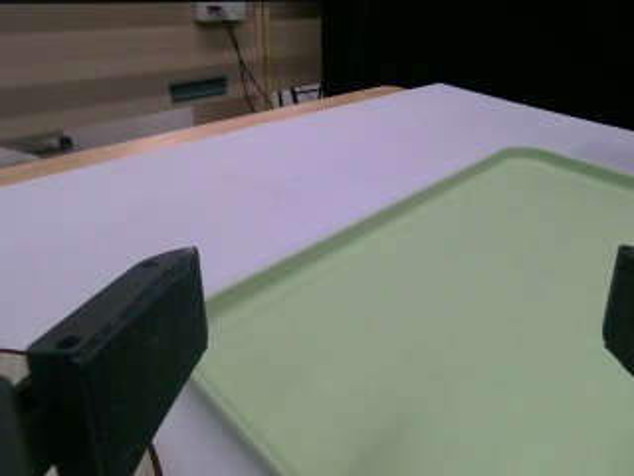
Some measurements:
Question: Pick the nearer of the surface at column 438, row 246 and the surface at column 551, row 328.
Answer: the surface at column 551, row 328

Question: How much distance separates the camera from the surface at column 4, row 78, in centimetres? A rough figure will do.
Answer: ~111 cm

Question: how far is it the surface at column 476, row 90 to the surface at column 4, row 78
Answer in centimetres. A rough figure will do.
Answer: ~116 cm

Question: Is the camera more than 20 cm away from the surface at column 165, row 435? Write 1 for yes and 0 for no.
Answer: 0

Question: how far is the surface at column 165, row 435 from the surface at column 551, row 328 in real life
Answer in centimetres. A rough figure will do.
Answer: ~19 cm

